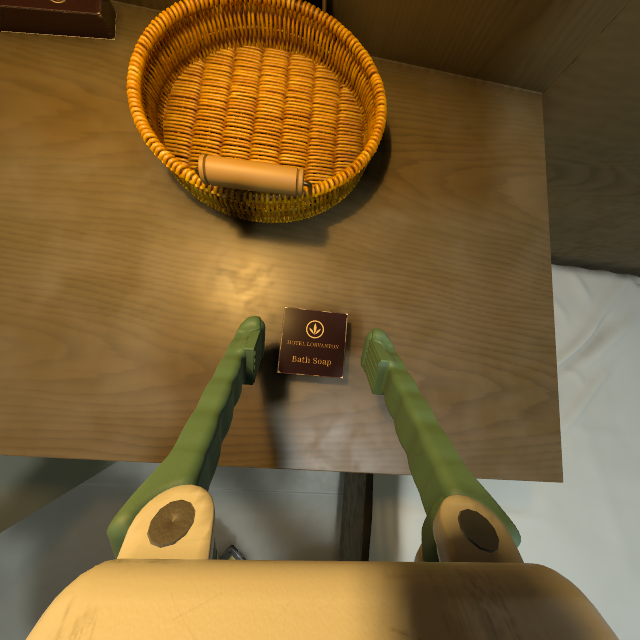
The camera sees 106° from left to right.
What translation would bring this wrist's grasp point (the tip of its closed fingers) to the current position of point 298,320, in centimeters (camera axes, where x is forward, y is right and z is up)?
(1.8, -1.4, 1.7)

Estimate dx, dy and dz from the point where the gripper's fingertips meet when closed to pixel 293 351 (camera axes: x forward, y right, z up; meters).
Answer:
(0.014, -0.017, -0.008)

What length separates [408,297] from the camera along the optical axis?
0.226 metres

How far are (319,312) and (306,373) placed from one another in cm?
5.0

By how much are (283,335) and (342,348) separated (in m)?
0.049

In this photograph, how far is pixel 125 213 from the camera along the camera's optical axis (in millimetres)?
208

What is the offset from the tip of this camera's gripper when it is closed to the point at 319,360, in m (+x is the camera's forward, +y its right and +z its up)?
(0.015, 0.003, -0.015)

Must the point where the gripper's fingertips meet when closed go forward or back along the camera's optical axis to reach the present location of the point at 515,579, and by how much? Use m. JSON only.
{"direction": "back", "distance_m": 0.129}

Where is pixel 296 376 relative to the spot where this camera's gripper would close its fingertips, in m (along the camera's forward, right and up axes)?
(0.029, -0.016, -0.031)

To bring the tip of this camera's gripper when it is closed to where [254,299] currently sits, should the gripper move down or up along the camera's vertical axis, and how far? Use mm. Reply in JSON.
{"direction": "up", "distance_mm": 35}

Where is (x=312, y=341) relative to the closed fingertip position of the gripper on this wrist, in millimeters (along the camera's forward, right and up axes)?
(17, -2, 0)

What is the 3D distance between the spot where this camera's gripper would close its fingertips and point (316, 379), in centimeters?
4.5

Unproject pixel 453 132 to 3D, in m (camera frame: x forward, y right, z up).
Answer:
(0.258, 0.144, 0.202)

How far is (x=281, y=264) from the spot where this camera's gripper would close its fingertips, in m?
0.085

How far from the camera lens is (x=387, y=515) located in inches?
23.49

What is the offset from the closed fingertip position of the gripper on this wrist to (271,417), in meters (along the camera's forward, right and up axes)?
(0.022, -0.036, -0.063)

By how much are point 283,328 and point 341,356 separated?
2.05 inches

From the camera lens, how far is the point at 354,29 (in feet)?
0.787

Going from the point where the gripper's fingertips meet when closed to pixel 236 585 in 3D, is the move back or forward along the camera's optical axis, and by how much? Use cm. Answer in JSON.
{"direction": "back", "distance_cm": 13.5}

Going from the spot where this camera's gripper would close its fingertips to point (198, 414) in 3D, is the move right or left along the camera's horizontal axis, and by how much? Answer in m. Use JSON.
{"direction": "left", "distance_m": 0.042}
